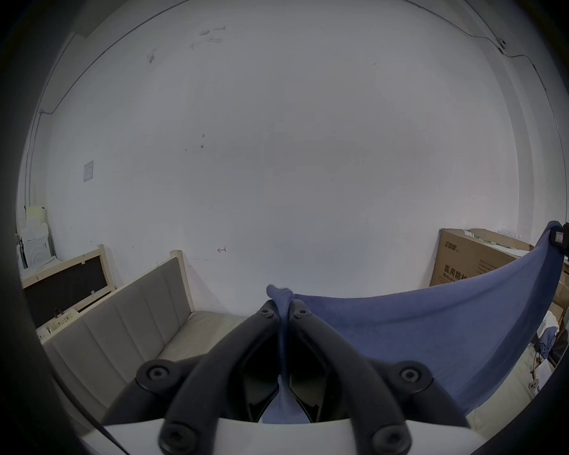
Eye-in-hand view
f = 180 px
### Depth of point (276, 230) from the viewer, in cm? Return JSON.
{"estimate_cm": 86.1}

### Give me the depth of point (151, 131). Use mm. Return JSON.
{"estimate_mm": 790}

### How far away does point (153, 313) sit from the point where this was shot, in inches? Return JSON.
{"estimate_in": 23.9}

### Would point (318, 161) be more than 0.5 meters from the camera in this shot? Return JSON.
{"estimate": true}

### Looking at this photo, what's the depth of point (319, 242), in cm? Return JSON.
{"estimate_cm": 85.8}

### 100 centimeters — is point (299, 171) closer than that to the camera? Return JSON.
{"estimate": true}

